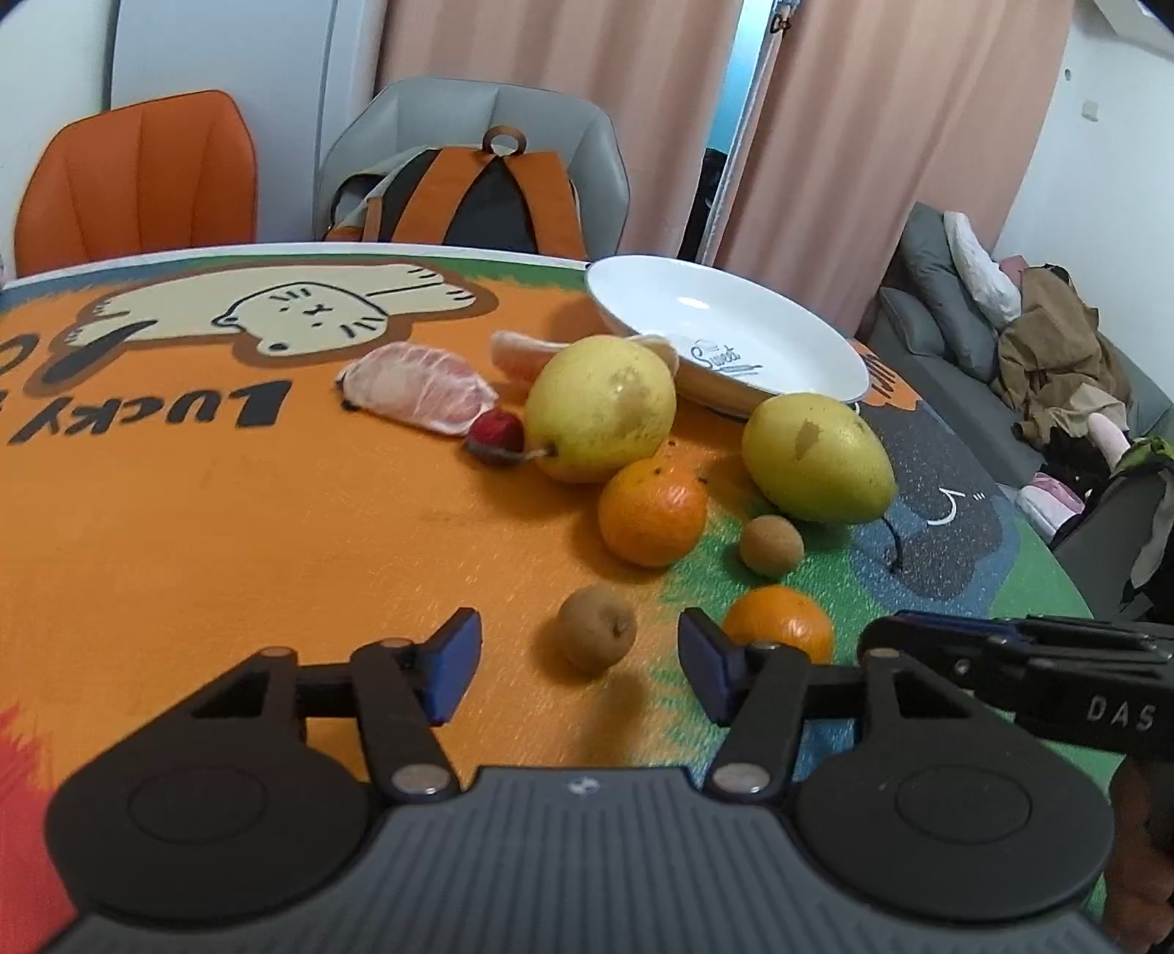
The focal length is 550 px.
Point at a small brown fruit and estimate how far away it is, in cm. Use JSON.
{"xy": [596, 626], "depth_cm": 16.6}
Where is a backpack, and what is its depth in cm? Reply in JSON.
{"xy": [478, 191], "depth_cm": 64.6}
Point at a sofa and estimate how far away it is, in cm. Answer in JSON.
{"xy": [976, 346], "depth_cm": 154.5}
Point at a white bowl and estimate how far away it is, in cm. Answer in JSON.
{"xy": [793, 346], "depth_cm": 39.5}
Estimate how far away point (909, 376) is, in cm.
164.3
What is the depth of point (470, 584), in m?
0.193
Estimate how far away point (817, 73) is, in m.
1.154
